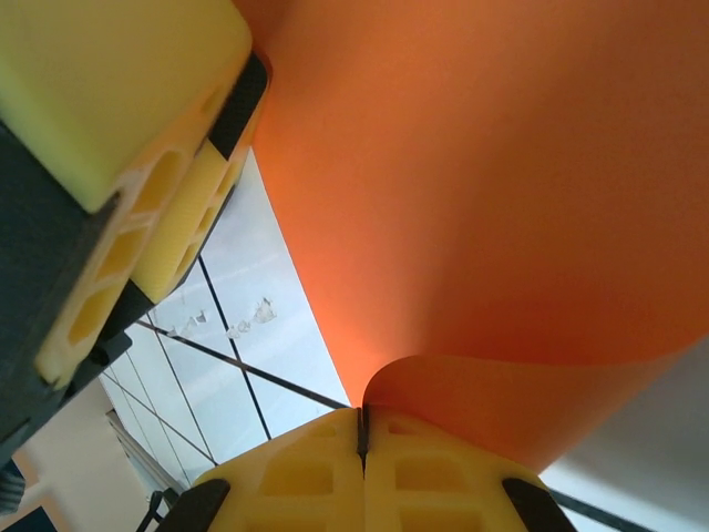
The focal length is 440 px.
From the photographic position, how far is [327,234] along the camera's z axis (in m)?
0.107

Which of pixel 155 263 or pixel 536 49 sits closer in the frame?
pixel 536 49

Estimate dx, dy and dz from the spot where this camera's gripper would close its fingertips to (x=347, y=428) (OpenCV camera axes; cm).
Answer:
(-0.3, -0.6, -1.4)

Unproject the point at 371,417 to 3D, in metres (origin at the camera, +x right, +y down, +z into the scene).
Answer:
(0.003, 0.028, 0.083)

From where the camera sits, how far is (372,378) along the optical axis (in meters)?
0.108

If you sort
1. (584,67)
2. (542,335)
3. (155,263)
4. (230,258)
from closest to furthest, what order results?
(584,67), (542,335), (155,263), (230,258)

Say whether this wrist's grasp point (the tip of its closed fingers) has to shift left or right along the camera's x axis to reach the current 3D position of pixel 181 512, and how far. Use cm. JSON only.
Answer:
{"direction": "left", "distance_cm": 2.5}

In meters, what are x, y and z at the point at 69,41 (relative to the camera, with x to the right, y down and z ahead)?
(-0.031, -0.025, 0.047)

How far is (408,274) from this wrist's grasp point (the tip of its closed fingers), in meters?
0.035

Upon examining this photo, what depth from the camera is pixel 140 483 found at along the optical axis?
2.193 feet

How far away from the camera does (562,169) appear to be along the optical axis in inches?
2.50

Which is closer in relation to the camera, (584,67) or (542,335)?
(584,67)

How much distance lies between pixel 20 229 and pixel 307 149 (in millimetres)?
63

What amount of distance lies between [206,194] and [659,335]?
0.298 feet

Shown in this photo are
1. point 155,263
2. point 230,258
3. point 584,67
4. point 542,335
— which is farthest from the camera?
point 230,258

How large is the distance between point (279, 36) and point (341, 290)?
0.194ft

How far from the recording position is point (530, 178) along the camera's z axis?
67 millimetres

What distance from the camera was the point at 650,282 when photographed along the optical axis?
6.1 centimetres

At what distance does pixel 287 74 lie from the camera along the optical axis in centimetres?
9.3

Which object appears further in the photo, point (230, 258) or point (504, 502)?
point (230, 258)

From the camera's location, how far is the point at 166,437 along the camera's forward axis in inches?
14.54

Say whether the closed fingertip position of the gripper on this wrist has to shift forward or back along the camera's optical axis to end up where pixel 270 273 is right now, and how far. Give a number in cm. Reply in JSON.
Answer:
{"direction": "forward", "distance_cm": 4.0}

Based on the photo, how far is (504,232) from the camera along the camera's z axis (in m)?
0.074

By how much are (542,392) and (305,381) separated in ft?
0.283

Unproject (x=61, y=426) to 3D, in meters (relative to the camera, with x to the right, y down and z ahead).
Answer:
(-0.392, 0.208, 0.580)

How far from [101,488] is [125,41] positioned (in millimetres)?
751

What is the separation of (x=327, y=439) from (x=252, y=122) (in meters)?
0.070
